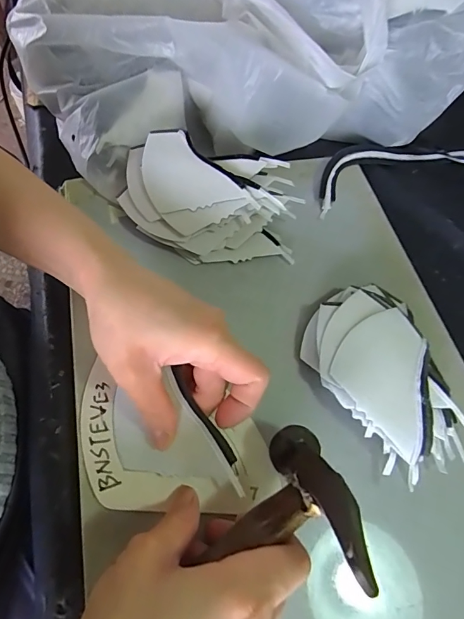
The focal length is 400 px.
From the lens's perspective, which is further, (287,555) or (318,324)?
(318,324)

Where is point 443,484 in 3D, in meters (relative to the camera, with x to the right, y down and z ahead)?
(0.135, 0.110, 0.296)

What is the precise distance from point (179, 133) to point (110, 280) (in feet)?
0.51

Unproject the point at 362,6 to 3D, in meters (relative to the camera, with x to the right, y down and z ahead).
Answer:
(0.105, -0.249, 0.311)

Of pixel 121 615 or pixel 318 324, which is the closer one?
pixel 121 615

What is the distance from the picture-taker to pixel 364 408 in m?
0.28

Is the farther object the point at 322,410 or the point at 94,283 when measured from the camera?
the point at 322,410

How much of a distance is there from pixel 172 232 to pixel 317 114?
16.9 cm

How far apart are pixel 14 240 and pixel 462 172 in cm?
45.7

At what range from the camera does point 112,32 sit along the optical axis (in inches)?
11.25

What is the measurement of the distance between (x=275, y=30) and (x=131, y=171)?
0.567 ft

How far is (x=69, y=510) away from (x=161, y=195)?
22.3 centimetres

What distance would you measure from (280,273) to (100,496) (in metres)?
0.21

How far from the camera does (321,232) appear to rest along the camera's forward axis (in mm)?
363

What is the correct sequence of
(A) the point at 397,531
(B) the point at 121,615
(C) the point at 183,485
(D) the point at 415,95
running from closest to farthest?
(B) the point at 121,615 → (C) the point at 183,485 → (A) the point at 397,531 → (D) the point at 415,95

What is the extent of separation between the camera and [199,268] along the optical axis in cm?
32.8

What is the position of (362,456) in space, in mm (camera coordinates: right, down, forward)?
(83, 94, 291)

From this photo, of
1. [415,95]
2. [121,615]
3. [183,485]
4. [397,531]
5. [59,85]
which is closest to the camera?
[121,615]

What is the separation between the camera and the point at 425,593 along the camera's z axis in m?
0.27

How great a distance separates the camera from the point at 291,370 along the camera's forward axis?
312 mm

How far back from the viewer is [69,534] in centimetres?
25.3

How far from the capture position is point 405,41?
34.5 cm

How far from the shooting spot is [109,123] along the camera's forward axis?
315 mm
